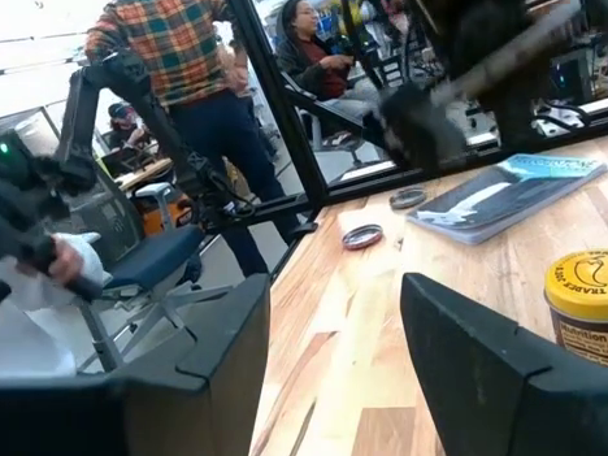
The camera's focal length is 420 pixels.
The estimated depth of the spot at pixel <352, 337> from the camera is 17 inches.
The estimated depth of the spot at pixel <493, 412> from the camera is 3 inches.
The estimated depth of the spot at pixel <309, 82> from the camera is 103 inches.
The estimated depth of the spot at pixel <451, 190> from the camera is 25 inches.
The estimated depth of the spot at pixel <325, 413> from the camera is 14 inches.
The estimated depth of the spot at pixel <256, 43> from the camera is 28 inches.
